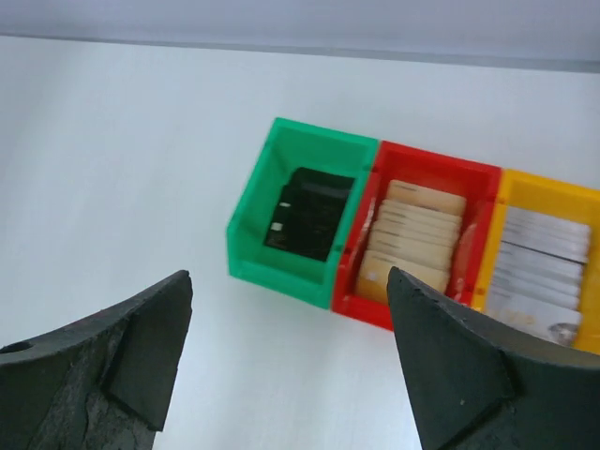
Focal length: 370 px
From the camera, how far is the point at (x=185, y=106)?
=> Around 54.5 cm.
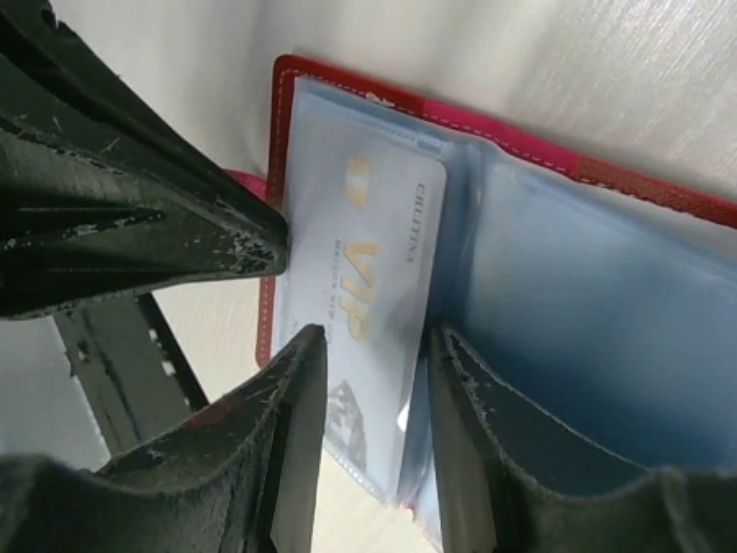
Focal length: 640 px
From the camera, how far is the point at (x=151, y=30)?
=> Around 25.0 cm.
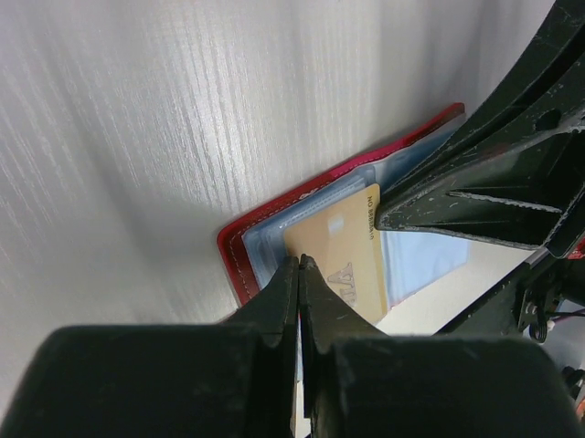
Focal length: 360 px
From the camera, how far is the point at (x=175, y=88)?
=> Around 11.2 cm.
